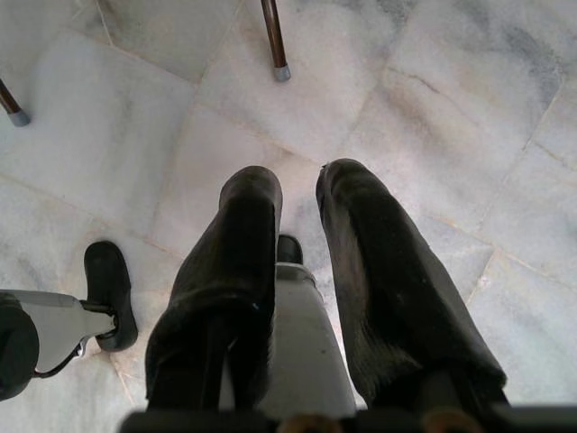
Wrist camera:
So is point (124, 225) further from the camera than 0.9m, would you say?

No

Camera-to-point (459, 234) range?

0.659m

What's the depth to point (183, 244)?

0.660m

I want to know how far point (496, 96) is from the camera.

0.644m

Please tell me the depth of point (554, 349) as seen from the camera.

0.667m

